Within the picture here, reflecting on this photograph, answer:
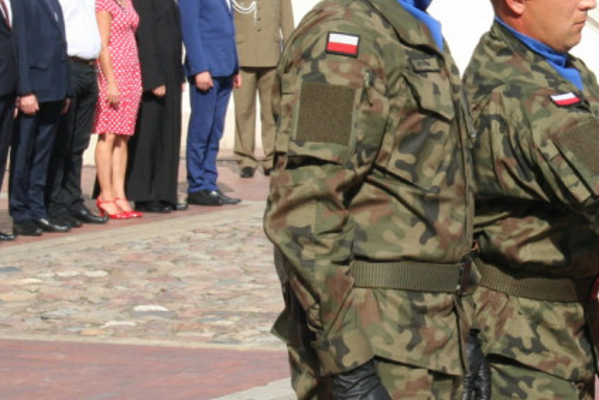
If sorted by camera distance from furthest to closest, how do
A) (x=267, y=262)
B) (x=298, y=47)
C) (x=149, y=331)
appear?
(x=267, y=262) > (x=149, y=331) > (x=298, y=47)

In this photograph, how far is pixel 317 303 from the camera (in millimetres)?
3819

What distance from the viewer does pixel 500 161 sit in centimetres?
422

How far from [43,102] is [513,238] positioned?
947 centimetres

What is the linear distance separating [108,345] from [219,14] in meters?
6.09

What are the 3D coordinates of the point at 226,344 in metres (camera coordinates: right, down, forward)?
(-0.34, 0.68, 9.56)

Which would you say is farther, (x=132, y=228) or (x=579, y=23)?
(x=132, y=228)

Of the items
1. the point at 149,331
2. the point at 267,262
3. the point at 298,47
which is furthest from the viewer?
the point at 267,262

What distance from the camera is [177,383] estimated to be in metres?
8.62

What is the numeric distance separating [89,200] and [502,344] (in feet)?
37.6

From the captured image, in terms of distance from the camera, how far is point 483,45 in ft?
14.5

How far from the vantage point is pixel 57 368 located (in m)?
9.00

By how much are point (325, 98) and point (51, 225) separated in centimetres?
1005

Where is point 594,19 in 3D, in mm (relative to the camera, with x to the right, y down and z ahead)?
(2719, -1671, 18257)

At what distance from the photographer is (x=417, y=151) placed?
396 cm

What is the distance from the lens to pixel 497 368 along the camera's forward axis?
14.1 feet

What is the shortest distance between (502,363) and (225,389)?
4243 millimetres

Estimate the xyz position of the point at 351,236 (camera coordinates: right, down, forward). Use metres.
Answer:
(0.10, 0.07, 3.89)

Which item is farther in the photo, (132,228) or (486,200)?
(132,228)

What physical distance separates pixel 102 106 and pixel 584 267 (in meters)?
10.1

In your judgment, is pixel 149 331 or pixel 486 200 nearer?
pixel 486 200

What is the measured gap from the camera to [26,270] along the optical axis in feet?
39.4

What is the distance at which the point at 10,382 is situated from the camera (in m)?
8.70
